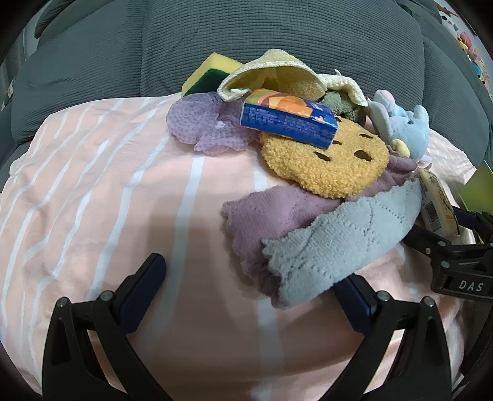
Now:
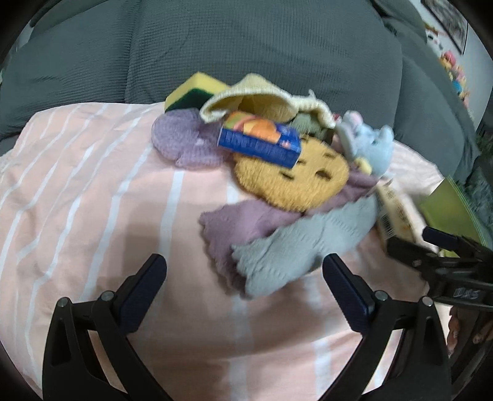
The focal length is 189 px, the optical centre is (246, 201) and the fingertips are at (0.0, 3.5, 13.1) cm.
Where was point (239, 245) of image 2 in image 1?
[271, 238]
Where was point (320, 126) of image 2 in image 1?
[352, 106]
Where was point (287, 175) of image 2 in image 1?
[323, 155]
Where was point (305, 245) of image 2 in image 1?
[353, 236]
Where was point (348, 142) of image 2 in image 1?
[383, 122]
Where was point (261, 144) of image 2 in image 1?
[290, 120]
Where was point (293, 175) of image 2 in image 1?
[330, 156]
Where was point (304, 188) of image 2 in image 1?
[343, 170]
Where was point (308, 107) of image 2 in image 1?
[338, 84]
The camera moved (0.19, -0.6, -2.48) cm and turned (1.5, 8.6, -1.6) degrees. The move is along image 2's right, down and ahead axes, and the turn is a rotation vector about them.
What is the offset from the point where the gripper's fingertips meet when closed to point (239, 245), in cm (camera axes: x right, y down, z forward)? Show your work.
Same point in image 1: (271, 238)
Lens distortion: small
Corrected for the turn = (271, 238) rotated by (-1.5, -8.6, 1.6) degrees = (241, 243)
Disparity in x = 241 - 239 = 2 px, too small to triangulate
Depth: about 13.0 cm
Right of the camera = (x - centre x) * depth / focal length = (239 - 246) * 13.0 / 189 = -0.5 cm
Down from the camera = (y - centre y) * depth / focal length = (245 - 201) * 13.0 / 189 = 3.0 cm
Offset = (right, down, depth) - fingertips = (-0.5, 3.0, 13.0) - (0.0, 3.5, 13.1) = (-0.5, -0.5, -0.1) cm
Between the fingers? yes
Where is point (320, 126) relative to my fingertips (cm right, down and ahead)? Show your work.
Same point in image 1: (352, 106)
Lens distortion: too large to triangulate
Depth: about 22.4 cm
Right of the camera: about 9.9 cm
Down from the camera: about -10.0 cm
Offset = (right, down, depth) - fingertips = (9.9, -10.0, 22.4) - (0.0, 3.5, 13.1) = (9.9, -13.5, 9.3) cm
Between the fingers? no
